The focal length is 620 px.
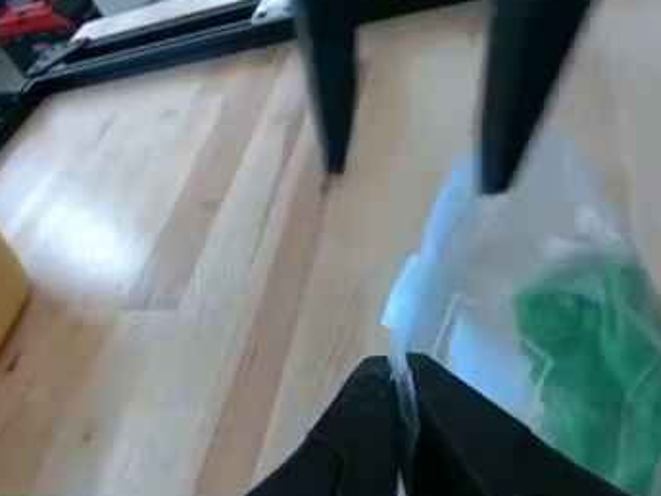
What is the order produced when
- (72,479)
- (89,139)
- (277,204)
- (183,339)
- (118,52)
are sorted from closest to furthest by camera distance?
(72,479), (183,339), (277,204), (89,139), (118,52)

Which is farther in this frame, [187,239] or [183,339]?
[187,239]

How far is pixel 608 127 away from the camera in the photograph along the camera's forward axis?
38.2cm

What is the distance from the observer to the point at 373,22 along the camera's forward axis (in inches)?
22.94

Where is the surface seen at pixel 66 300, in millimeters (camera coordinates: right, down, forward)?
(-189, 38, 443)

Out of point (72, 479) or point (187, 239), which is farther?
point (187, 239)

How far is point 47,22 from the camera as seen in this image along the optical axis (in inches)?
102.72

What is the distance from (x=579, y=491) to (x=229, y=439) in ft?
0.938

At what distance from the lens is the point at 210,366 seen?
360mm

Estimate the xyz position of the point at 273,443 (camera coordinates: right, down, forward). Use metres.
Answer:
(-0.029, 0.099, 0.313)

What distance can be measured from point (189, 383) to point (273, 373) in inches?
2.08

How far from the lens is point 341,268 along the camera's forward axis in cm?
38.0

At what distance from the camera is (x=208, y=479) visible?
0.310m

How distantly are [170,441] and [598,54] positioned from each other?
0.377 meters

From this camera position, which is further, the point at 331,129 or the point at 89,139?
the point at 89,139

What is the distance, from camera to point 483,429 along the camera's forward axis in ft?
0.244

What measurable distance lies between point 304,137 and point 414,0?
178 millimetres

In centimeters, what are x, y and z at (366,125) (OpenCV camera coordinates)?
(2.7, -9.2, 47.5)

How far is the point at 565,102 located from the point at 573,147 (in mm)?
46

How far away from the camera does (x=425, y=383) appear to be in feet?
0.298

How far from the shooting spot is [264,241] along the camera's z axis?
1.378 ft

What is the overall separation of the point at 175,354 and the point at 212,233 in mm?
103

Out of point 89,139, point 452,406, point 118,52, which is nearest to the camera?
point 452,406
